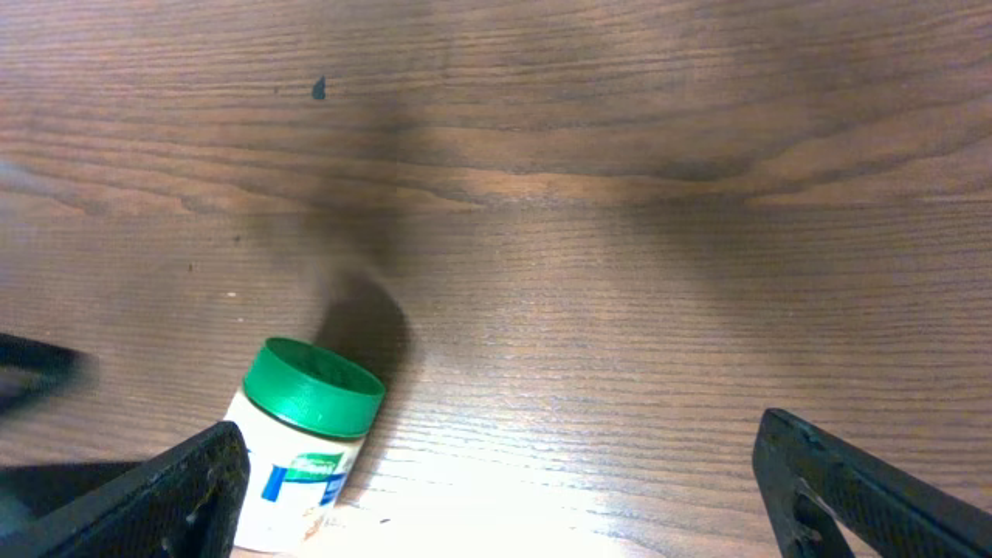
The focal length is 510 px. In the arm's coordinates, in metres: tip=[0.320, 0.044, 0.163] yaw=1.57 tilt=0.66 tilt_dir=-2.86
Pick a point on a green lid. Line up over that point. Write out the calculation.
Green lid: at (307, 385)
Going straight down, the gripper lands at: (563, 410)
Gap right in the image ≈ -0.109 m
Gap up in the image ≈ 0.013 m
Image right, in the arm's axes = (cos(yaw), sin(yaw)) = (cos(1.57), sin(1.57)) = (0.001, 1.000)
Image up, in the arm's axes = (-sin(yaw), cos(yaw)) = (-1.000, 0.001)
Move = gap right * image right + gap up * image up = -0.109 * (0.001, 1.000) + 0.013 * (-1.000, 0.001) = (-0.013, -0.109) m
Target = tip + move = (0.320, 0.044) + (-0.013, -0.109) = (0.307, -0.065) m
Distance to move = sqrt((-0.013)^2 + (-0.109)^2) = 0.110 m
Lined up before moving (within 0.02 m)? 0.110 >= 0.02, so no
